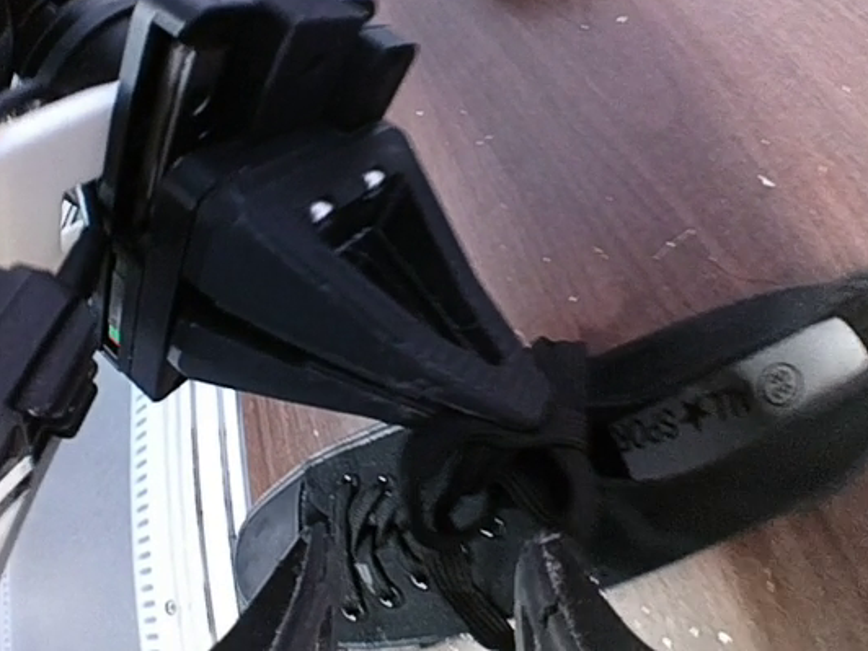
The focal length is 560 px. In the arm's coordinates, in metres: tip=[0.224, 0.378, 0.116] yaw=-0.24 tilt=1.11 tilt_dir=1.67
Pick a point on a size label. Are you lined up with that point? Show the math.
Size label: pixel (718, 415)
Spot straight below the gripper: (594, 554)
Gap right in the picture: about 0.050 m
Gap up in the picture: about 0.034 m
Picture right, in the arm's axes = (cos(yaw), sin(yaw)) = (cos(-0.24), sin(-0.24)) = (0.971, -0.238)
Picture up, in the arm's axes = (-sin(yaw), cos(yaw)) = (0.238, 0.971)
Move = gap right * picture right + gap up * picture up = 0.050 * (0.971, -0.238) + 0.034 * (0.238, 0.971) = (0.057, 0.021) m
Goal = tip + move = (0.224, 0.378) + (0.057, 0.021) = (0.281, 0.399) m
Distance to move = sqrt(0.057^2 + 0.021^2) = 0.061 m
Lined up (within 0.02 m)? 0.061 >= 0.02, so no
